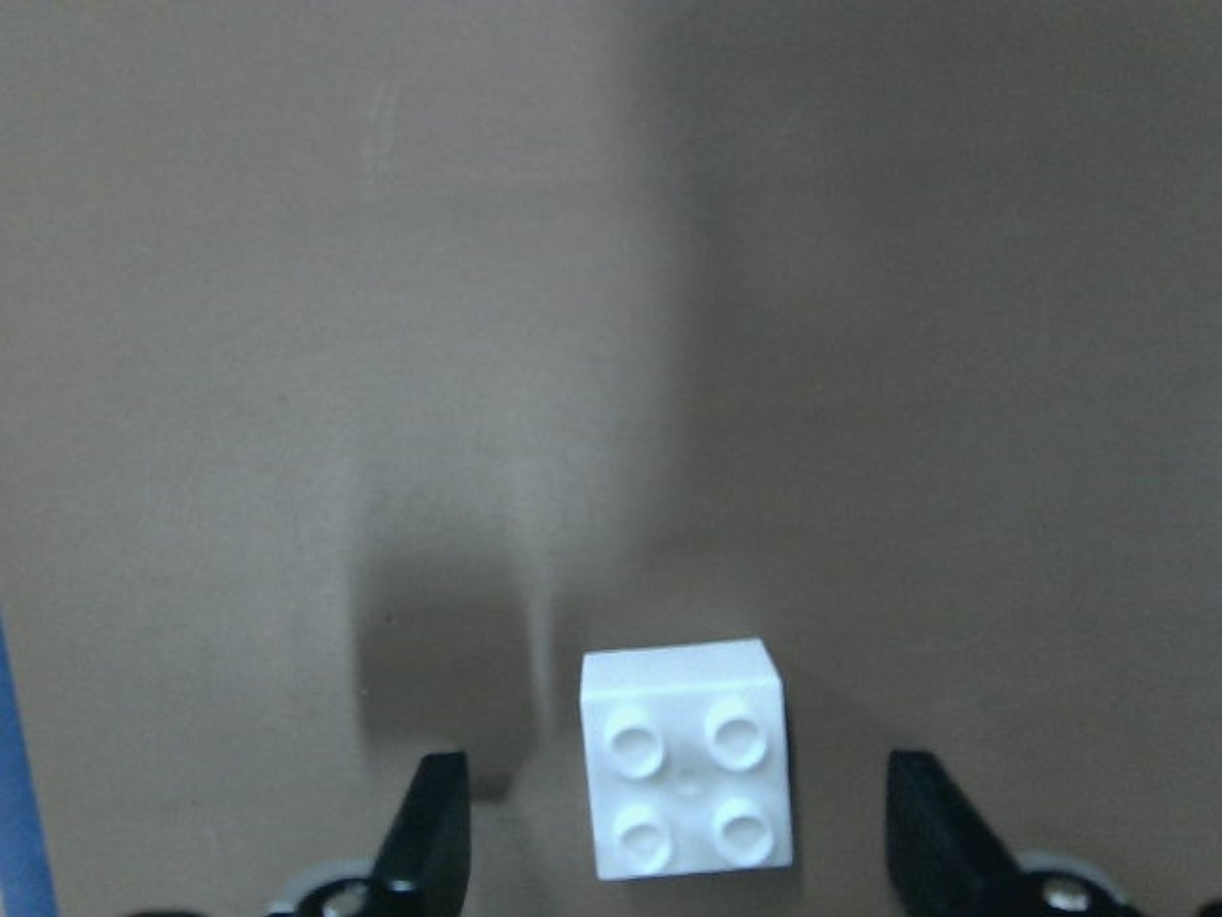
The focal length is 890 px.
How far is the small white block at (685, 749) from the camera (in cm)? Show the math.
Real size ≈ 3.6 cm
Opposite edges: (677, 647), (696, 871)
Size in pixels = √((696 - 677)² + (871 - 647)²) = 225 px
Depth = focal length · real size / size in pixels = 890 · 3.6 / 225 = 14.2 cm
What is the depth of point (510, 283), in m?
0.15
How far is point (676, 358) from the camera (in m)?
0.15
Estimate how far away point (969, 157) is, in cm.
14.8
